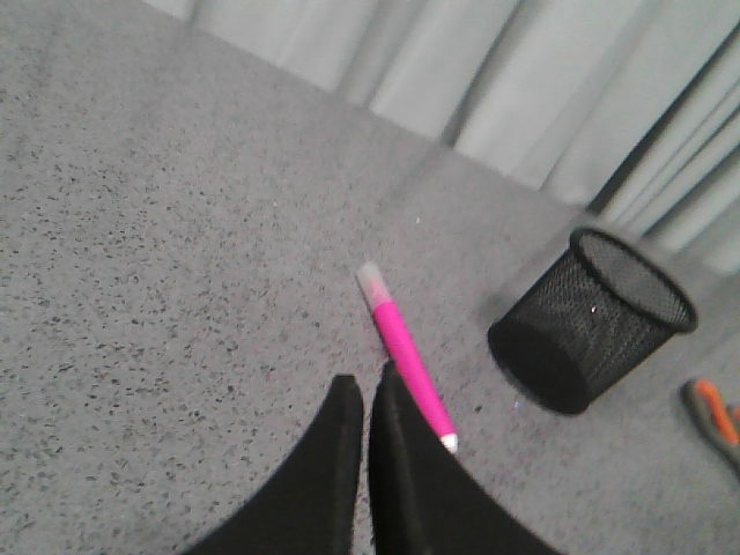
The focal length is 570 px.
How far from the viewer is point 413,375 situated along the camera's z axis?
1.016 feet

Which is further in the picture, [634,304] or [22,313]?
[634,304]

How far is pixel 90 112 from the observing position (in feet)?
1.186

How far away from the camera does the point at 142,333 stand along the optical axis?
258mm

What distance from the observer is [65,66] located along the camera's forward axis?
1.263 ft

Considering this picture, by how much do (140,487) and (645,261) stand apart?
326 millimetres

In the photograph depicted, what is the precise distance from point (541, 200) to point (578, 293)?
365mm

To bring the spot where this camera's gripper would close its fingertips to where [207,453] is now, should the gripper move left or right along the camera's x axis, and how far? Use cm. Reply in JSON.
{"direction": "left", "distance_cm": 6.5}

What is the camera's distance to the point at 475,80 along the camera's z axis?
640mm

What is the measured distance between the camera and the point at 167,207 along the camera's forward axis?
1.083ft

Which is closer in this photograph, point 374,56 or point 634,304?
point 634,304

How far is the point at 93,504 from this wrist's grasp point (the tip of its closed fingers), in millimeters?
136

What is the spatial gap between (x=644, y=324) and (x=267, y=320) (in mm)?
206

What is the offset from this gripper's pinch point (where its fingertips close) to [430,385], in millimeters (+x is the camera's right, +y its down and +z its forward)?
(33, 38, 191)

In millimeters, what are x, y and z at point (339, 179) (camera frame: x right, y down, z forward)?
(-25, -61, 462)

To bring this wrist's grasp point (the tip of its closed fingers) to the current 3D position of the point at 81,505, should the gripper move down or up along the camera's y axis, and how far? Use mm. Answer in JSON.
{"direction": "down", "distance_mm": 52}

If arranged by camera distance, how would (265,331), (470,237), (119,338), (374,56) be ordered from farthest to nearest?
(374,56)
(470,237)
(265,331)
(119,338)

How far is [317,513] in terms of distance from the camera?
0.068m

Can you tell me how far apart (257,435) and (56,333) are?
0.307ft

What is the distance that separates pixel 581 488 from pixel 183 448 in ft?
0.755

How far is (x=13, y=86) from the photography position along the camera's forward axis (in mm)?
342

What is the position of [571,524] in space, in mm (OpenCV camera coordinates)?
(108, 145, 309)

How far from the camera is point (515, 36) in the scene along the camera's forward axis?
602 millimetres

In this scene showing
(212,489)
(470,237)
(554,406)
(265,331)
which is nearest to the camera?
(212,489)

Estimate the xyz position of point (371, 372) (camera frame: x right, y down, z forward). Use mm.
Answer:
(1, 65, 314)

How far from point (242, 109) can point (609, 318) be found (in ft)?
1.047

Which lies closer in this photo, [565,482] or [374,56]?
[565,482]
